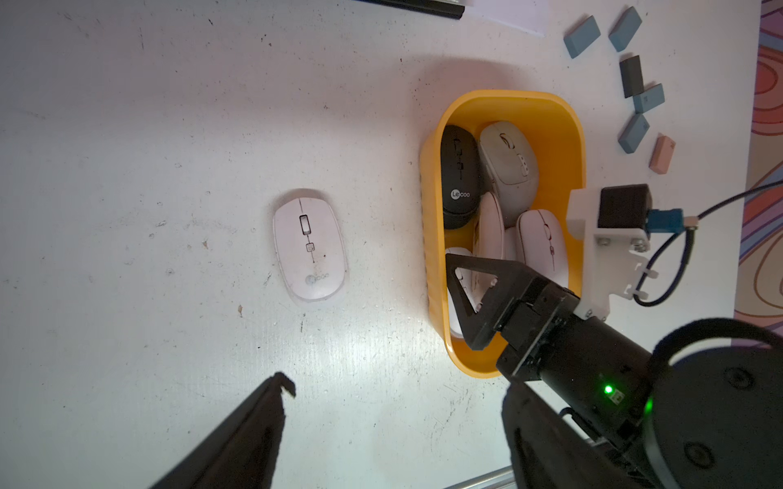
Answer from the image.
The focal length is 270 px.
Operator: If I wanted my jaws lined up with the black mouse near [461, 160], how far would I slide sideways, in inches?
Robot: 2.7 inches right
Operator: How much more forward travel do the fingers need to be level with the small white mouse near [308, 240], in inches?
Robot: 6.0 inches
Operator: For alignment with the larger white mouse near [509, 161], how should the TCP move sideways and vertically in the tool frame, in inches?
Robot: 4.7 inches right / 1.1 inches up
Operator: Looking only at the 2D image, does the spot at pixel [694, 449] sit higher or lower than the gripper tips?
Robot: lower
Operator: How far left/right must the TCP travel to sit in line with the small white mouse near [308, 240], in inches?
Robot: 2.9 inches left
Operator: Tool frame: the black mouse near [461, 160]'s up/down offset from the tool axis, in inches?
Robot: 1.2 inches up
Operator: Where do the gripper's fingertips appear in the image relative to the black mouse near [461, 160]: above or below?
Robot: below
